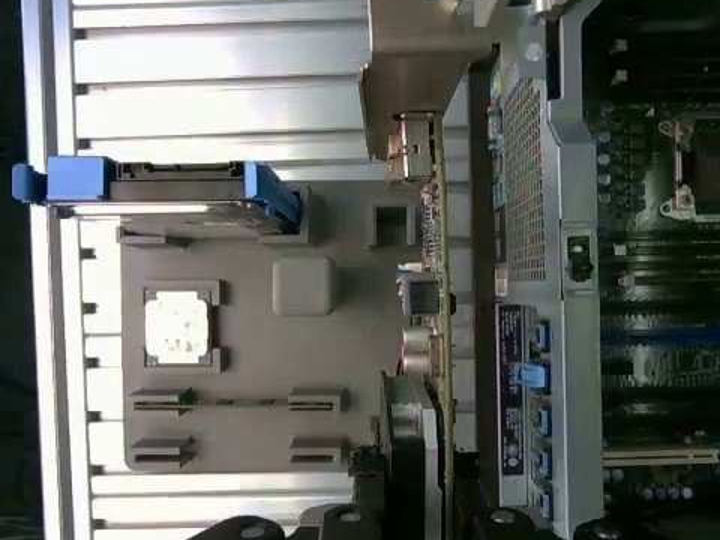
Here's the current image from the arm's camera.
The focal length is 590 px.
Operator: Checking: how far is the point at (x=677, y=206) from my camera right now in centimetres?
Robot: 39.4 cm.
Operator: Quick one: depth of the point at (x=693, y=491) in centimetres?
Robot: 39.1 cm.
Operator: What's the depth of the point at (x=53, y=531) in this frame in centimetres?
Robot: 43.6 cm.
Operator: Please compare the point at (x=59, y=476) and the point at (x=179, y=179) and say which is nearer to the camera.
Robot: The point at (x=179, y=179).
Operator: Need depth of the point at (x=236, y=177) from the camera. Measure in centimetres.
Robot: 27.5 cm.
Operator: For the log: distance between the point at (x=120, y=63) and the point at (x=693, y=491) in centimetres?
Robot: 51.0 cm.
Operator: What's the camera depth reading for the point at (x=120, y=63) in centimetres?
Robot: 44.3 cm.
